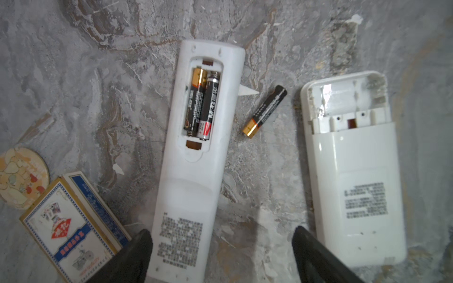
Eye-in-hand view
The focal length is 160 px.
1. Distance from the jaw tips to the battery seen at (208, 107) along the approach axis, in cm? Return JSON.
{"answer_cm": 5.3}
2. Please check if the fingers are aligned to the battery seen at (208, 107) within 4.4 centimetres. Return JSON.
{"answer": false}
